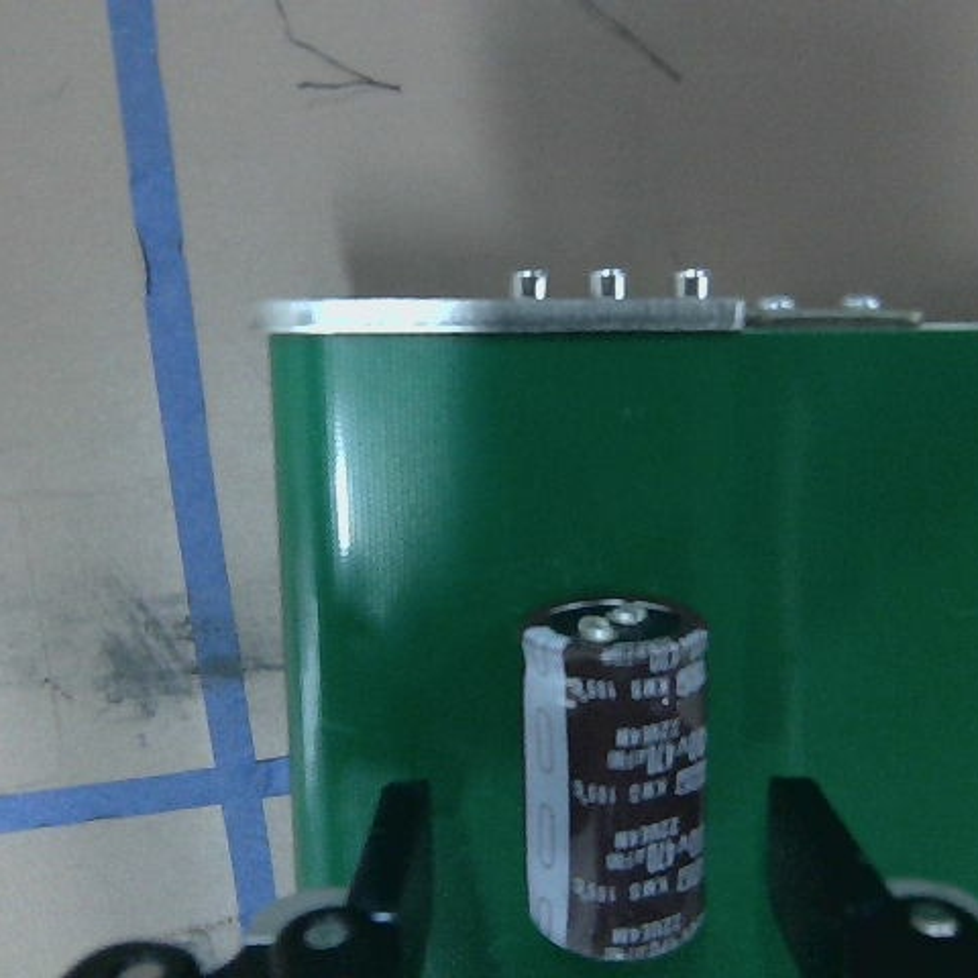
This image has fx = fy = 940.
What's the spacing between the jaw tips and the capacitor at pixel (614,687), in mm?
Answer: Roughly 37 mm
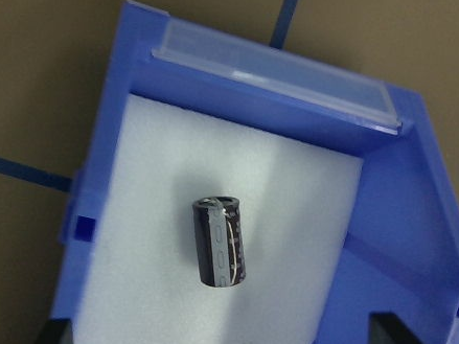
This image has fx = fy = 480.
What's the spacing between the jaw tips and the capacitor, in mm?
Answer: Roughly 141 mm
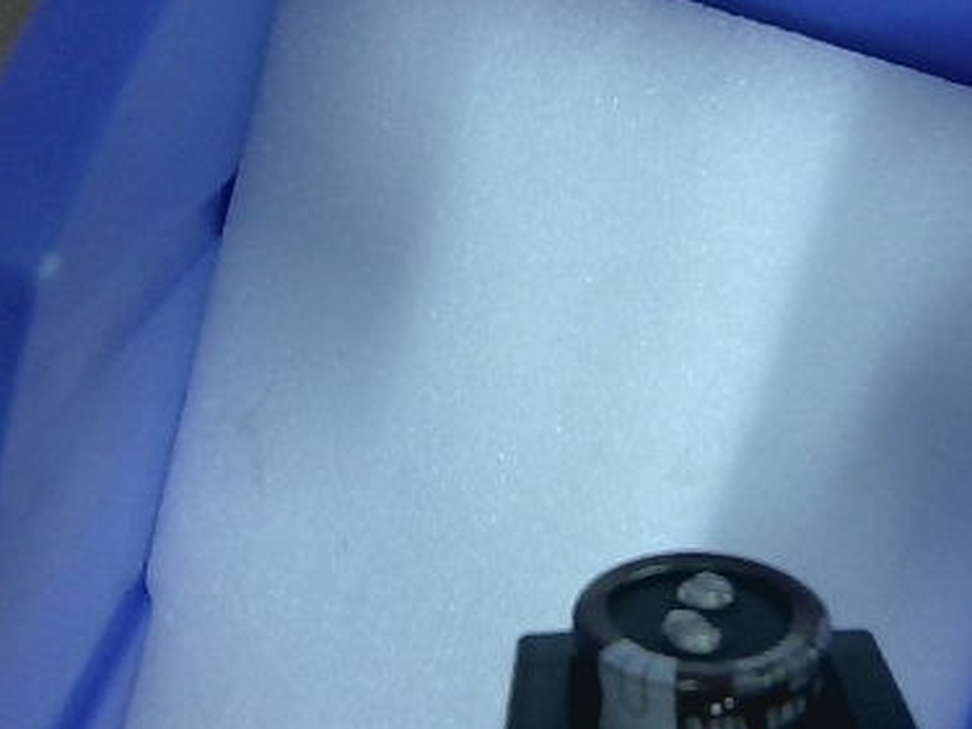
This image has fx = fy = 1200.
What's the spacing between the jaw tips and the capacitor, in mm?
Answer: Roughly 27 mm
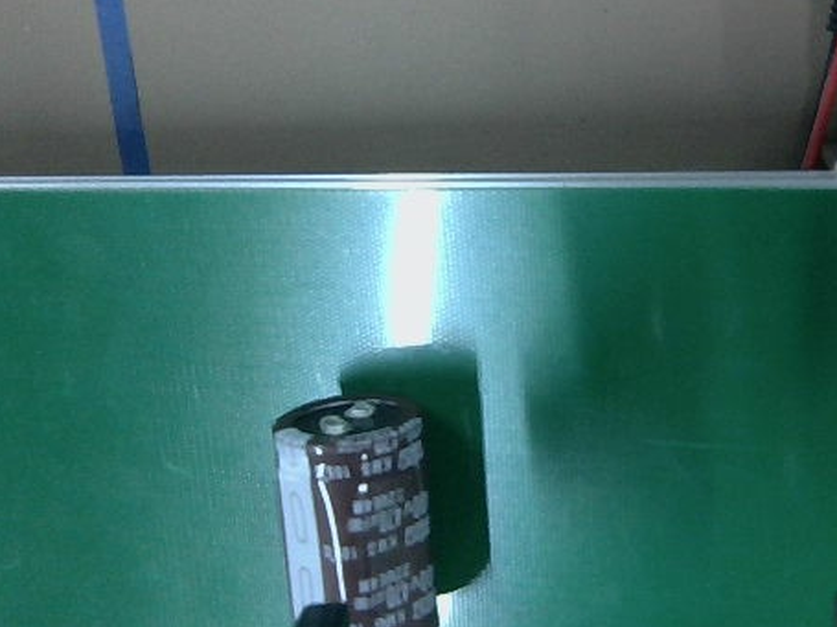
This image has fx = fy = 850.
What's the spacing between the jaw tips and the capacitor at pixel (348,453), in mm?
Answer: Roughly 55 mm
